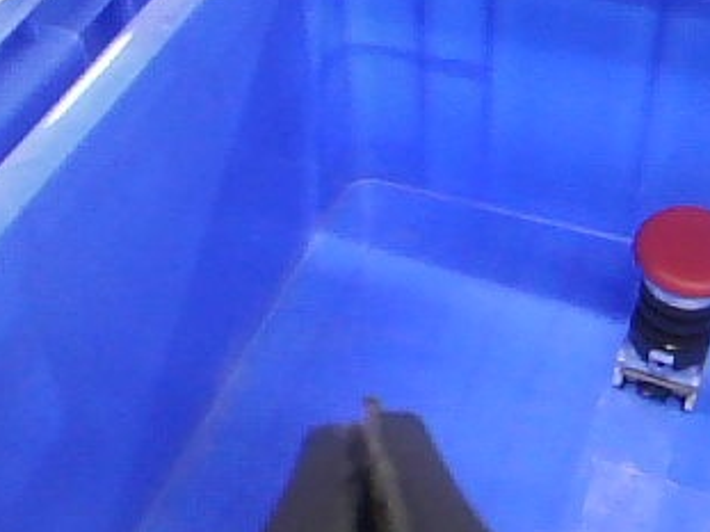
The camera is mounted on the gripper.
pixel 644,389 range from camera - 43.2 cm.
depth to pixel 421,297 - 47.6 cm.
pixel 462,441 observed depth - 43.1 cm.
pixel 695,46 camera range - 40.4 cm.
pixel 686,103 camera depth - 42.3 cm.
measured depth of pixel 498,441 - 43.0 cm.
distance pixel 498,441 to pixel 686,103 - 14.6 cm.
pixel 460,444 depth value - 43.0 cm.
